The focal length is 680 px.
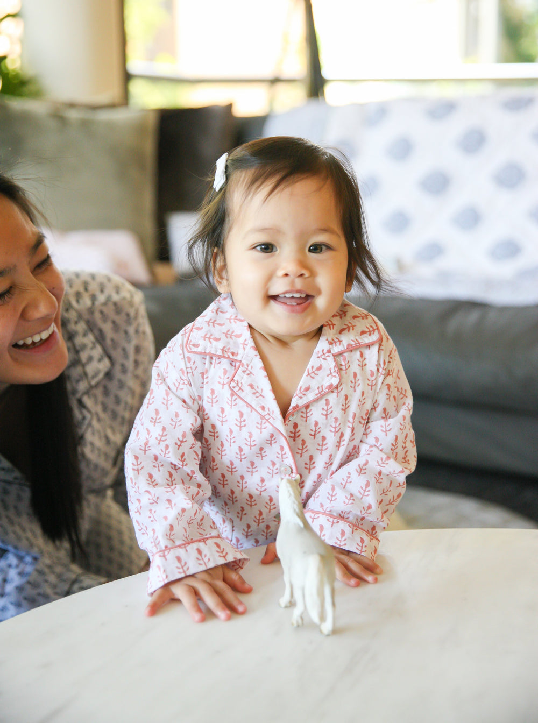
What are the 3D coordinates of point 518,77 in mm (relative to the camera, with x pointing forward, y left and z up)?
(3523, -1293, 1471)

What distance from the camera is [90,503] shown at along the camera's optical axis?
1212 mm

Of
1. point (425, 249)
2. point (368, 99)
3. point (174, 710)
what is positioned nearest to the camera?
point (174, 710)

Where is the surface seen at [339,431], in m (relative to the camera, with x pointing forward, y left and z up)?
(0.83, -0.09, -0.09)

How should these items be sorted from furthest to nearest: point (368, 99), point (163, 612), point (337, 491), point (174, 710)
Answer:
point (368, 99), point (337, 491), point (163, 612), point (174, 710)

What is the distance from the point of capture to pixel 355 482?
78cm

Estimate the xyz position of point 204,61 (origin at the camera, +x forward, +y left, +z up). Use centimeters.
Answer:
(378, 36, 167)

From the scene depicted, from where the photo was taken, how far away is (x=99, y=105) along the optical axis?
2.79 metres

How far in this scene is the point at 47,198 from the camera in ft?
7.97

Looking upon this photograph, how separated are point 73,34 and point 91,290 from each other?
2671mm

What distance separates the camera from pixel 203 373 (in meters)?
0.82

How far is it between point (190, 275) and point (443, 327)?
85 centimetres

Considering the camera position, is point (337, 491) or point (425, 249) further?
point (425, 249)

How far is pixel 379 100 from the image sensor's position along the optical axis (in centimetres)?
254

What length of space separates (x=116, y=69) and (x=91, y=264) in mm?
1857

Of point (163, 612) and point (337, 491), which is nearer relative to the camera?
point (163, 612)

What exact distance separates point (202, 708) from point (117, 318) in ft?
2.78

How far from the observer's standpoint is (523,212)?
219 cm

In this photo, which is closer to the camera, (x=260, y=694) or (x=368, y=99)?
(x=260, y=694)

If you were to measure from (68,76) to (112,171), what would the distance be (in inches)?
46.9

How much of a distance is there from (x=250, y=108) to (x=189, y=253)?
324 cm

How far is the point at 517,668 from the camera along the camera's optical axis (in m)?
0.54

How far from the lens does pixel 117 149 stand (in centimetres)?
254
